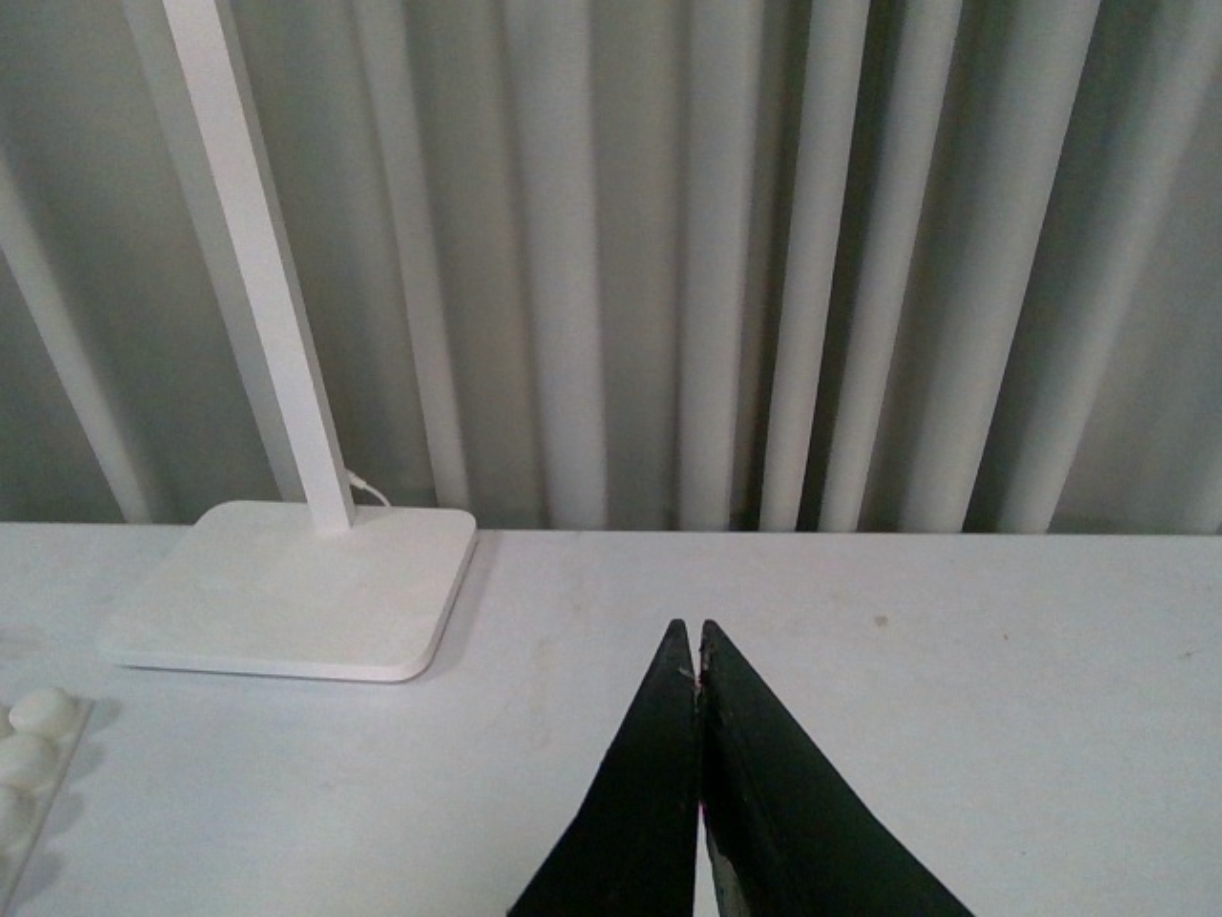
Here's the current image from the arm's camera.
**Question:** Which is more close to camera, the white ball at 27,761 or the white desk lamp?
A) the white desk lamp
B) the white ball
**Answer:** B

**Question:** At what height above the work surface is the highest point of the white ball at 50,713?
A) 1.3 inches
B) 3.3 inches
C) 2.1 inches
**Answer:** A

